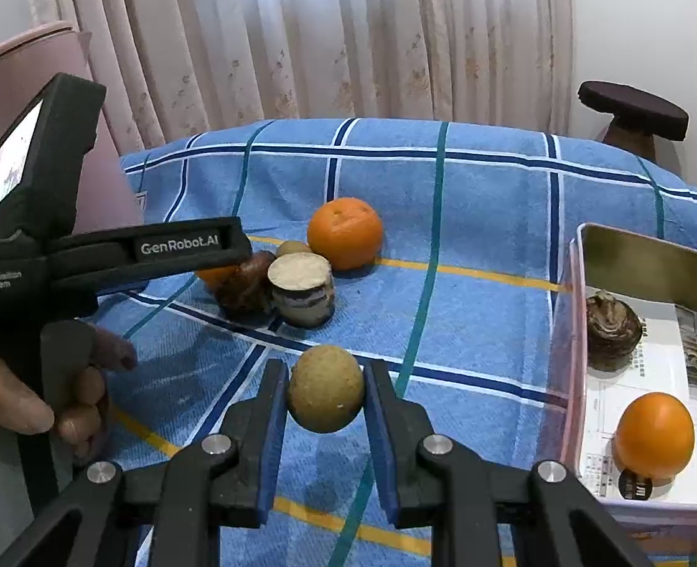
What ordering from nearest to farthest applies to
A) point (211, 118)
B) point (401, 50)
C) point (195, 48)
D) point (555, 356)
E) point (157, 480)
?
1. point (157, 480)
2. point (555, 356)
3. point (195, 48)
4. point (211, 118)
5. point (401, 50)

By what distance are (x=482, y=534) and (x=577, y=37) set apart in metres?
2.56

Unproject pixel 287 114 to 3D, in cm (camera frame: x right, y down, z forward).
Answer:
(-17.0, -47.9, 100.4)

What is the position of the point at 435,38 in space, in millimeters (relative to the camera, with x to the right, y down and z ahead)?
(315, -837, 1102)

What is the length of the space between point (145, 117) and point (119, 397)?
79.9 centimetres

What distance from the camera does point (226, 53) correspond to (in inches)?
30.80

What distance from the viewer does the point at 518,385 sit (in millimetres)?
164

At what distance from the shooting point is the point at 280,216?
281mm

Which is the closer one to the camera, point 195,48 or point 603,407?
point 603,407

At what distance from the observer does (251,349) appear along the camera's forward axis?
7.77 inches

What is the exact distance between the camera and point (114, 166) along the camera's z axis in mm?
280

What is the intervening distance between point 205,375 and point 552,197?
0.752 feet

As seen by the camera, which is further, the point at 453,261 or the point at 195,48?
the point at 195,48

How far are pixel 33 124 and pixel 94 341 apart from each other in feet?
0.29

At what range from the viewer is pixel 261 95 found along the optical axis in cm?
91.5

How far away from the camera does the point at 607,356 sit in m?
0.15

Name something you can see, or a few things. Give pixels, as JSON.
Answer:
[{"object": "box", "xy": [656, 341]}]

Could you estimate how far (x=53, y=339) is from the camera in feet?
0.33
